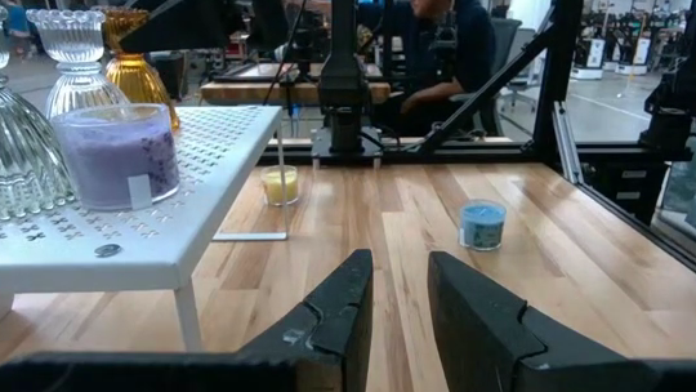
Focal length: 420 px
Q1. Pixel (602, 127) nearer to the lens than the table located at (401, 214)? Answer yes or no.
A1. No.

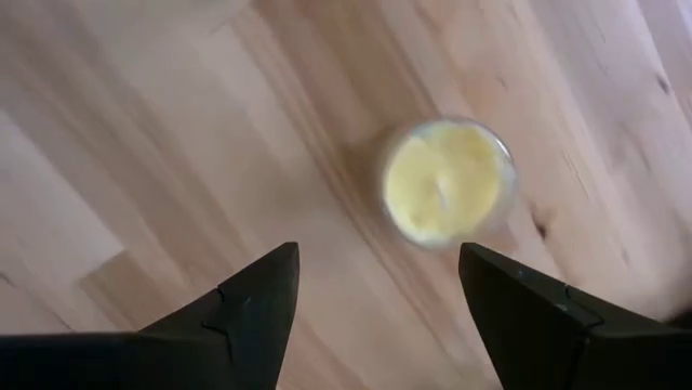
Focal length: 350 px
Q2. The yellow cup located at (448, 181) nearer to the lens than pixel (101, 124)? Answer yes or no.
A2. Yes.

